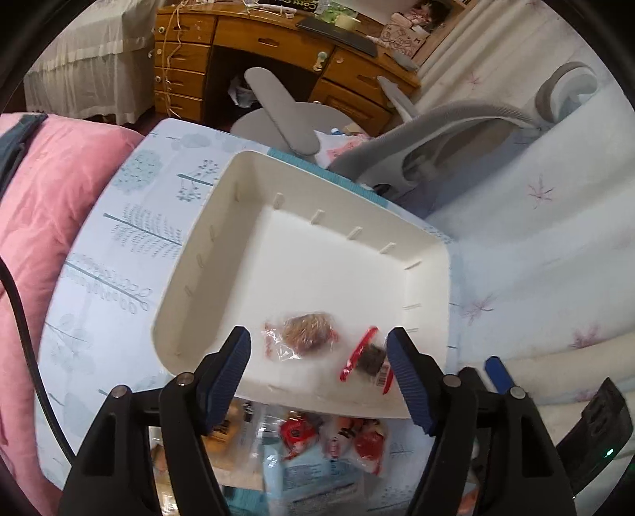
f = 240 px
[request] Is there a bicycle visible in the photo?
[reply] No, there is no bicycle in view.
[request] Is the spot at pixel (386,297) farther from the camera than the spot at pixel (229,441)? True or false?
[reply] true
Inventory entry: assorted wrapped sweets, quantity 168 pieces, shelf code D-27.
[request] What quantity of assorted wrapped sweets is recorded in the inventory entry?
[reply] The recorded quantity is 168 pieces.
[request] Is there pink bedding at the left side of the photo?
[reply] Yes, there is.
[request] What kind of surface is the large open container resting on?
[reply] It is resting on a table covered with a pale cloth bearing a blue plant pattern.
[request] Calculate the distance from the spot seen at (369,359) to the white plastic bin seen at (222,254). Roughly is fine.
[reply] about 24cm
